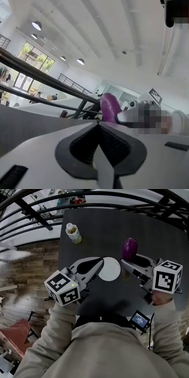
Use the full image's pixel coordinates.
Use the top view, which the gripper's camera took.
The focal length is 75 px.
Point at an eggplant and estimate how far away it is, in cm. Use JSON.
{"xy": [109, 106], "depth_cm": 18.3}
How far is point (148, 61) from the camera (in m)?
3.097
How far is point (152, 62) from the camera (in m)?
2.942
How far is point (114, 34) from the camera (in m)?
2.938
